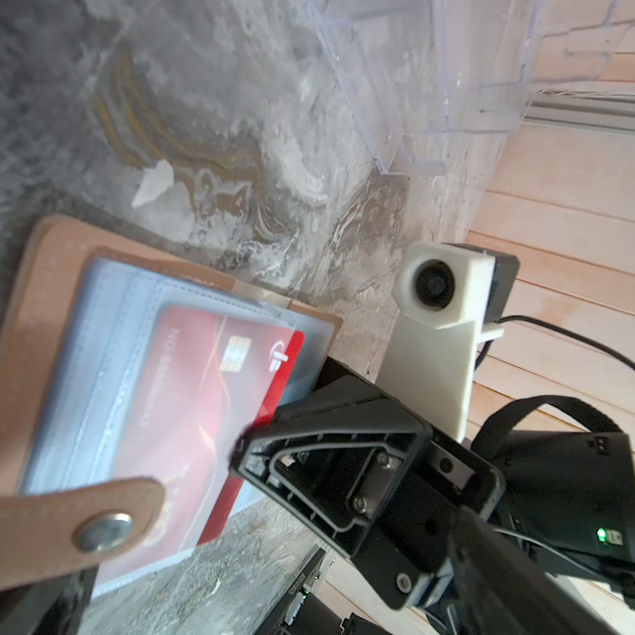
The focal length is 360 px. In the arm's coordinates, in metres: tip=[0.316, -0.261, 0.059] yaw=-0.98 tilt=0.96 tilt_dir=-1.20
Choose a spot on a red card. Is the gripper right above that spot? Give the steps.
Red card: pixel (208, 396)
Where the gripper would land: (179, 464)
Gap right in the image ≈ 0.015 m
Gap up in the image ≈ 0.017 m
Image right, in the arm's axes = (cos(yaw), sin(yaw)) = (cos(-0.98), sin(-0.98)) = (0.557, -0.830)
Image up, in the arm's axes = (-sin(yaw), cos(yaw)) = (0.830, 0.557)
Move = gap right · image right + gap up · image up = 0.015 · (0.557, -0.830) + 0.017 · (0.830, 0.557) = (0.022, -0.003) m
Goal = tip + move = (0.316, -0.261) + (0.022, -0.003) = (0.338, -0.264) m
Distance to move = √(0.022² + (-0.003)²) = 0.022 m
Lined up (within 0.02 m)? 0.022 ≥ 0.02, so no
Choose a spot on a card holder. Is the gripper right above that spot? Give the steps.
Card holder: pixel (32, 329)
Where the gripper would land: (179, 464)
Gap right in the image ≈ -0.019 m
Gap up in the image ≈ 0.058 m
Image right, in the arm's axes = (cos(yaw), sin(yaw)) = (cos(-0.98), sin(-0.98)) = (0.557, -0.830)
Image up, in the arm's axes = (-sin(yaw), cos(yaw)) = (0.830, 0.557)
Move = gap right · image right + gap up · image up = -0.019 · (0.557, -0.830) + 0.058 · (0.830, 0.557) = (0.038, 0.048) m
Goal = tip + move = (0.316, -0.261) + (0.038, 0.048) = (0.354, -0.213) m
Distance to move = √(0.038² + 0.048²) = 0.061 m
Lined up (within 0.02 m)? 0.061 ≥ 0.02, so no
